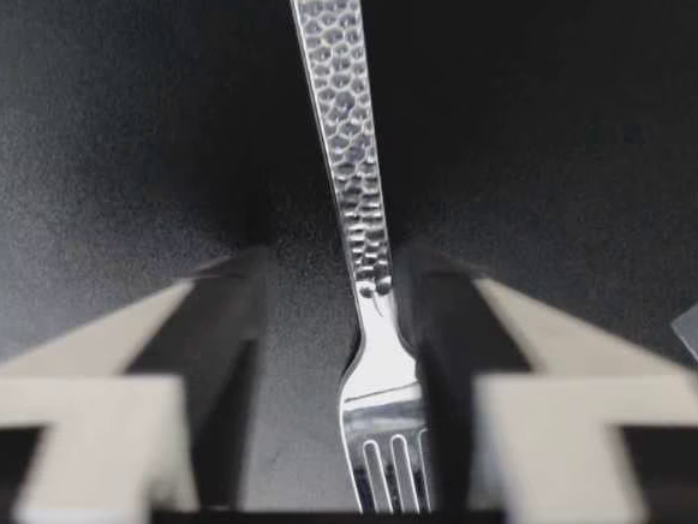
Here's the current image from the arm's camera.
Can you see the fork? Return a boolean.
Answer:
True
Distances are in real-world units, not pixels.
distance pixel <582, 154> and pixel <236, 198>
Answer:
~7.3 cm.
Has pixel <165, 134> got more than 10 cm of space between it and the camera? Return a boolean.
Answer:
True
